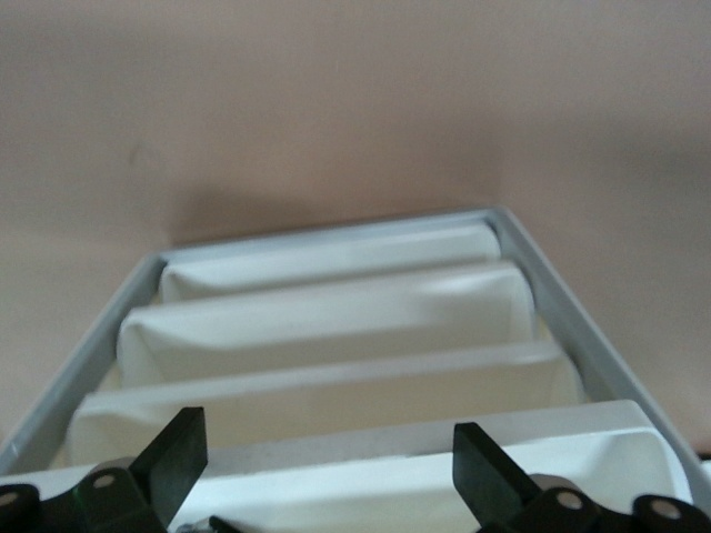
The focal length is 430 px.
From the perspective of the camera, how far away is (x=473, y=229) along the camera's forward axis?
321 mm

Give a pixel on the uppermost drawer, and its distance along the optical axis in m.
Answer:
[444,476], 0.167 m

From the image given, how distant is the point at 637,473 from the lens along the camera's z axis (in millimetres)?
159

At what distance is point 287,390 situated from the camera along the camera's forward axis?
0.700 ft

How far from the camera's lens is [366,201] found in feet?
1.088

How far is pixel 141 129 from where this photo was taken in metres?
0.299

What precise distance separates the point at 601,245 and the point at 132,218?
1.248ft

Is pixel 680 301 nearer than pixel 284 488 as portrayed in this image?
No

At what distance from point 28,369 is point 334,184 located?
36.8 centimetres

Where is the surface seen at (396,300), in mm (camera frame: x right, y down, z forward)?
(23, 18, 272)

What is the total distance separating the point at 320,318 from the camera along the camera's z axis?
0.917ft

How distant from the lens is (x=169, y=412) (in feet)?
0.712

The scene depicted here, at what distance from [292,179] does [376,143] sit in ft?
0.219

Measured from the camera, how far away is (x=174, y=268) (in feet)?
1.080

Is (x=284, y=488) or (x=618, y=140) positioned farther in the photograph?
(x=618, y=140)

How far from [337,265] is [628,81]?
23.7 cm

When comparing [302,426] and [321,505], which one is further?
[302,426]

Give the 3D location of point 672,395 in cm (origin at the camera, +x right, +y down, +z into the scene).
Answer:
(33.8, 13.4, 46.0)
